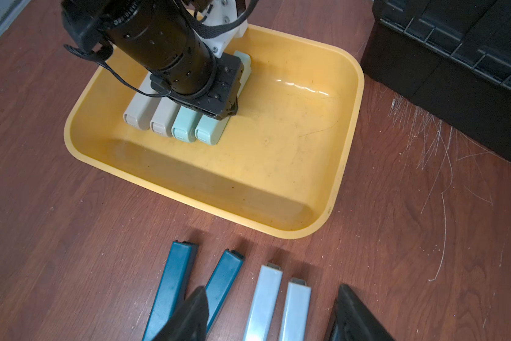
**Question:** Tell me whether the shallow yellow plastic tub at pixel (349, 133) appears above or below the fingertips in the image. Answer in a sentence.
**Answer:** In the image, the shallow yellow plastic tub at pixel (349, 133) is above the fingertips.

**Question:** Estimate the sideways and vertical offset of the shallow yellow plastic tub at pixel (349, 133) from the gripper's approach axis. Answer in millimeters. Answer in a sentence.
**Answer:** The in-plane displacement from the gripper axis to the shallow yellow plastic tub at pixel (349, 133) amounts to 85 millimeters to the right and 27 millimeters up.

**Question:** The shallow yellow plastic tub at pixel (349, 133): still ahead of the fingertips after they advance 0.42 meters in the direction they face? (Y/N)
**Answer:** N

